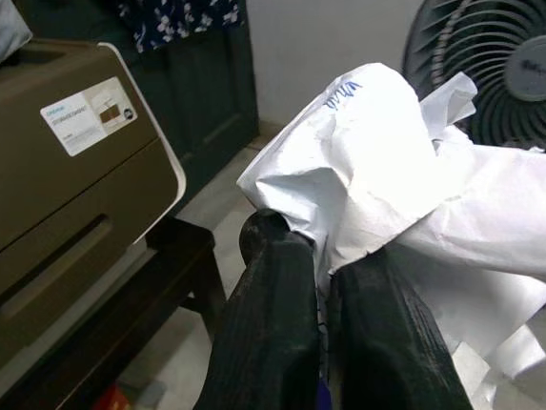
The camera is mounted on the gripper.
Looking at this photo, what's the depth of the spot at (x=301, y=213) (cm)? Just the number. 8
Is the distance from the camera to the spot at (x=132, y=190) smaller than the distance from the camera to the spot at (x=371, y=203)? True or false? False.
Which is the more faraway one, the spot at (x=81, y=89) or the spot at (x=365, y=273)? spot at (x=81, y=89)
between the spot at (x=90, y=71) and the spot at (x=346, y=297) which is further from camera spot at (x=90, y=71)
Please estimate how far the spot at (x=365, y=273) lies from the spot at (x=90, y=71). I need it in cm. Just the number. 42
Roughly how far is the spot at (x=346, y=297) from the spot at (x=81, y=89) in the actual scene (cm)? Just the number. 40
